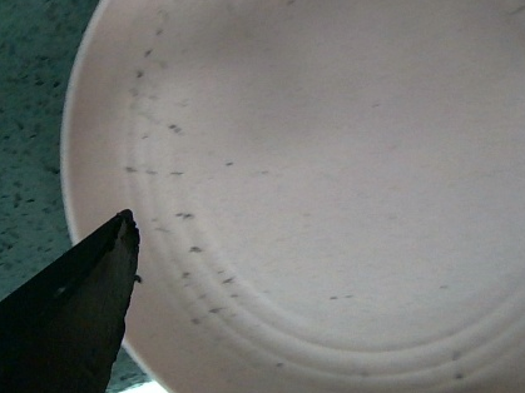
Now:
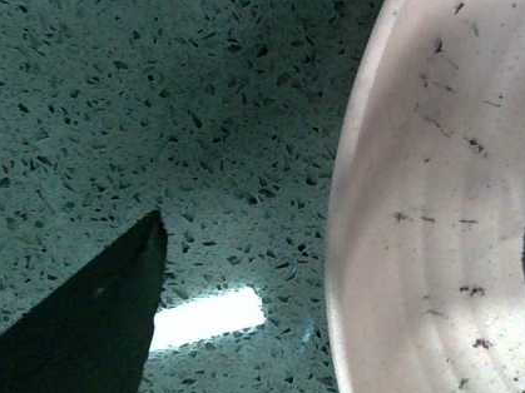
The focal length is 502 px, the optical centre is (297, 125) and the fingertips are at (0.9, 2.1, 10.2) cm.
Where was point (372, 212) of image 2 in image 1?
[106, 164]
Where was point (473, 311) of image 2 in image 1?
[186, 228]
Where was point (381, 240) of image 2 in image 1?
[117, 182]
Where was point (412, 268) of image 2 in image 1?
[143, 201]
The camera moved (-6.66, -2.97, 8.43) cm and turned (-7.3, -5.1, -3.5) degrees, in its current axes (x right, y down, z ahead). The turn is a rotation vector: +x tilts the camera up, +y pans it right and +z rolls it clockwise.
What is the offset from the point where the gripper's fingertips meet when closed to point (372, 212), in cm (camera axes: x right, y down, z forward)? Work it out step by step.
Same point in image 1: (106, 164)
Lens distortion: small
Corrected for the turn = (106, 164) rotated by (7.3, 5.1, 3.5) degrees = (156, 90)
Parallax in x = 156 - 372 = -216 px
Pixels from centre = 156 - 297 = -141 px
Depth = (focal length * move right - pixels from centre * move ahead) / parallax = (502 * (-6.66) - (-141) * 8.43) / (-216) = (-3343.32 - (-1188.63)) / (-216) = -2154.69 / (-216) = 10.0 cm
Right of the camera = (x - centre x) * depth / focal length = (372 - 297) * 10.0 / 502 = 1.5 cm
Down from the camera = (y - centre y) * depth / focal length = (212 - 125) * 10.0 / 502 = 1.7 cm
From the fingertips = (right, down, depth) - fingertips = (1.5, 1.7, 10.0) - (0.9, 2.1, 10.2) = (0.6, -0.4, -0.2) cm
Is that point where the fingertips would close? yes
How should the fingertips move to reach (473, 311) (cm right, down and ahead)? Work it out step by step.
Same point in image 1: (186, 228)
Lens distortion: small
Corrected for the turn = (186, 228) rotated by (7.3, 5.1, 3.5) degrees = (230, 156)
Parallax in x = 230 - 473 = -243 px
Pixels from centre = 230 - 297 = -67 px
Depth = (focal length * move right - pixels from centre * move ahead) / parallax = (502 * (-6.66) - (-67) * 8.43) / (-243) = (-3343.32 - (-564.81)) / (-243) = -2778.51 / (-243) = 11.4 cm
Right of the camera = (x - centre x) * depth / focal length = (473 - 297) * 11.4 / 502 = 4.0 cm
Down from the camera = (y - centre y) * depth / focal length = (311 - 125) * 11.4 / 502 = 4.2 cm
From the fingertips = (right, down, depth) - fingertips = (4.0, 4.2, 11.4) - (0.9, 2.1, 10.2) = (3.1, 2.1, 1.2) cm
Is that point where the fingertips would close? no
